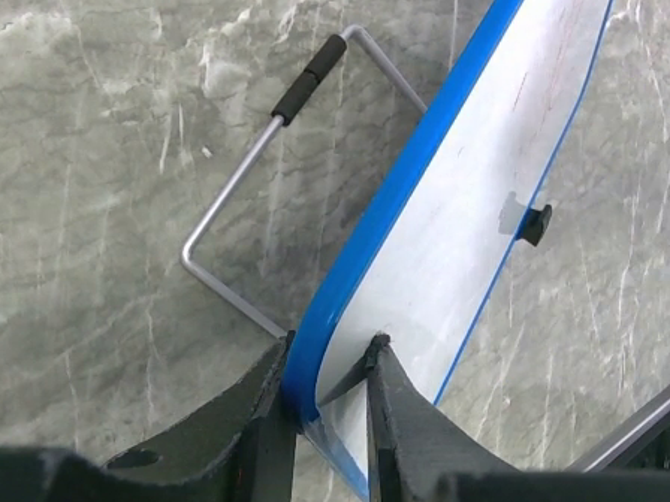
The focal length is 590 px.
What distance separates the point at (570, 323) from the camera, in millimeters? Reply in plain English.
The depth of the point at (570, 323) is 416 millimetres.
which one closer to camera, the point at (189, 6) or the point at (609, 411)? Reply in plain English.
Out of the point at (189, 6) and the point at (609, 411), closest to the camera is the point at (189, 6).
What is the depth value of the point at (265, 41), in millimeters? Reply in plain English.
Relative to the camera, the point at (265, 41) sits at a depth of 276 millimetres.
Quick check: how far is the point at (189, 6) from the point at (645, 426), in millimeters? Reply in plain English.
The 3D distance between the point at (189, 6) and the point at (645, 426) comes to 462 millimetres.
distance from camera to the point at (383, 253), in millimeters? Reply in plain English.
The estimated depth of the point at (383, 253) from the camera is 121 millimetres.
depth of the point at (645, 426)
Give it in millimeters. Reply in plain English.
The depth at the point at (645, 426) is 471 millimetres.
